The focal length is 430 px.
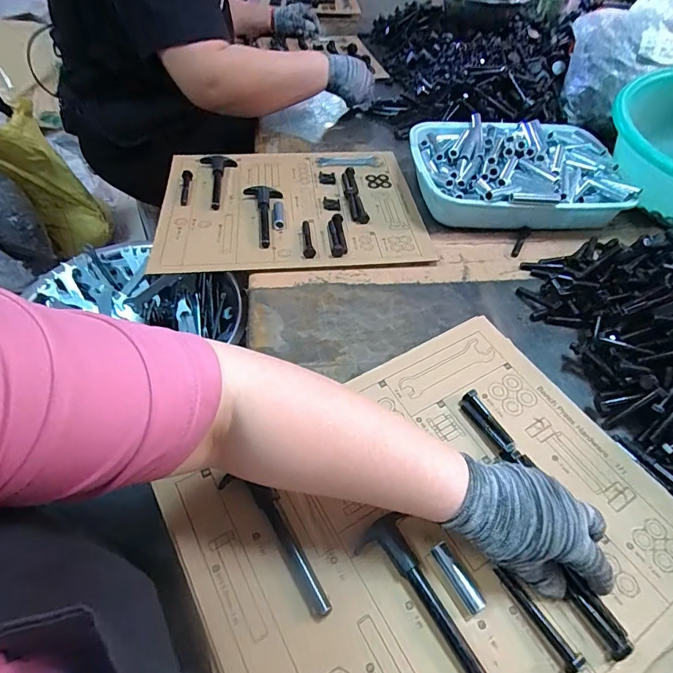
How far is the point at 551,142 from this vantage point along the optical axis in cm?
69.0

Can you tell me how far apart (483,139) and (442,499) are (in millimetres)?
597

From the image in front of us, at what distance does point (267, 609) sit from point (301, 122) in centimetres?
83.1

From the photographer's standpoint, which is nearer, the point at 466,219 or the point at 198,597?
the point at 198,597

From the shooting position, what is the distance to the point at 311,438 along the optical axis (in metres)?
0.260

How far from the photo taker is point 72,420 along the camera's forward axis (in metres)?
0.183

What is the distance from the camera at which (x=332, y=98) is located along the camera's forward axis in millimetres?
898

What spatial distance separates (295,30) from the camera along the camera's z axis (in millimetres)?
1173

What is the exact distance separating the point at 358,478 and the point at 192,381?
12.2 cm

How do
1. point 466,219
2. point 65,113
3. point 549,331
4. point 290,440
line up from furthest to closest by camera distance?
point 65,113 > point 466,219 > point 549,331 > point 290,440

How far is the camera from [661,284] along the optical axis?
45.9 centimetres

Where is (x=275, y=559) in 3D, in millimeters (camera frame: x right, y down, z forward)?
(-47, 172, 330)

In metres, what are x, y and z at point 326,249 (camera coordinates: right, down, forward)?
(-0.014, -0.120, 0.588)

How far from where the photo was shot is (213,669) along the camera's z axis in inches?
11.29

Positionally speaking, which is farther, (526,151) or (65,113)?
(65,113)

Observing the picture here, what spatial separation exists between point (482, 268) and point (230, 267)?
0.339 metres

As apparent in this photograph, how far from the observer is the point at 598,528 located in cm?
31.2

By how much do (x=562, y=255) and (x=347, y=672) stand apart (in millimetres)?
559

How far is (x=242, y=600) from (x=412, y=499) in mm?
148

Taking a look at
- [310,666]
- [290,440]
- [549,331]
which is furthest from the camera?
[549,331]

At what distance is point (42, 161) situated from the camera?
1.557 meters

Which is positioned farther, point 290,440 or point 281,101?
point 281,101

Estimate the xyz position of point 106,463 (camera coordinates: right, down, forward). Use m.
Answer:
(-0.106, 0.058, 0.197)
